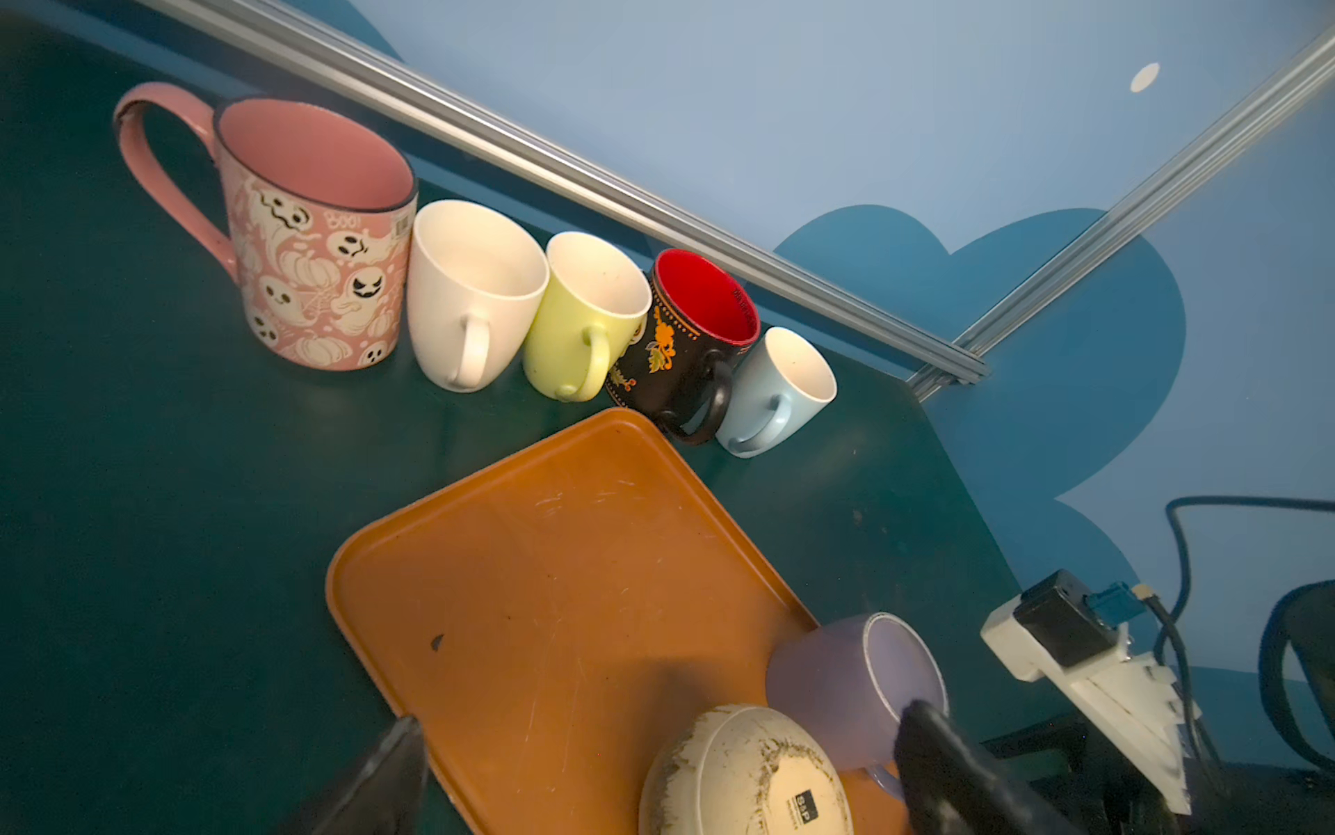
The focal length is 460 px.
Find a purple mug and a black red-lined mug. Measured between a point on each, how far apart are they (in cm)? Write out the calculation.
Purple mug: at (855, 671), depth ≈ 28.6 cm
Black red-lined mug: at (669, 375), depth ≈ 38.2 cm
Difference in the image plane ≈ 21.5 cm
Depth difference = 38.2 − 28.6 = 9.6 cm
Total distance = √(difference in the image plane² + depth difference²) = √(21.5² + 9.6²) = 23.5 cm
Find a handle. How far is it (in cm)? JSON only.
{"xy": [475, 325], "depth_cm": 26.8}
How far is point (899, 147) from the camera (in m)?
0.516
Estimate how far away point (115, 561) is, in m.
0.210
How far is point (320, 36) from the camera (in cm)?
34.0
